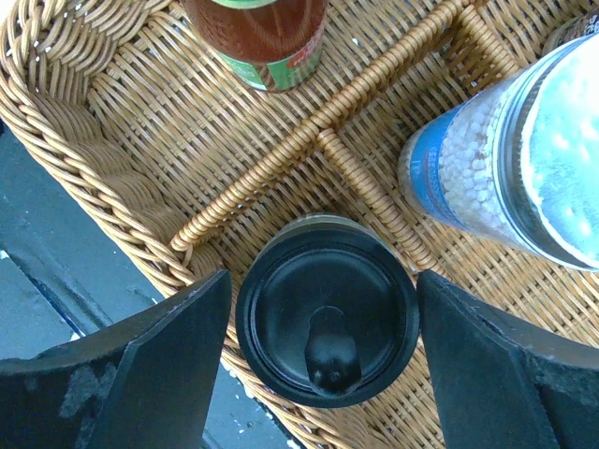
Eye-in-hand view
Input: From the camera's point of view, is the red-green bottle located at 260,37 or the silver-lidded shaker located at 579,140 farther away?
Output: Out of the silver-lidded shaker located at 579,140 and the red-green bottle located at 260,37, the one further from the camera is the red-green bottle.
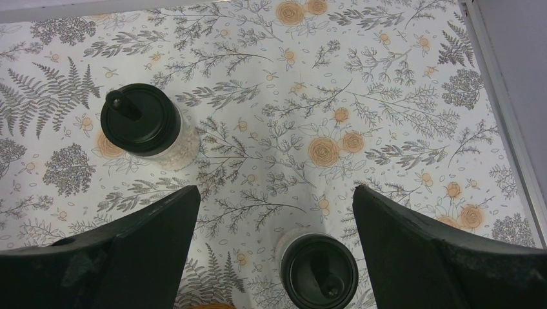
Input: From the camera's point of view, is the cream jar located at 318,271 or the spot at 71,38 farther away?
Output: Out of the spot at 71,38 and the cream jar located at 318,271, the one further from the camera is the spot at 71,38.
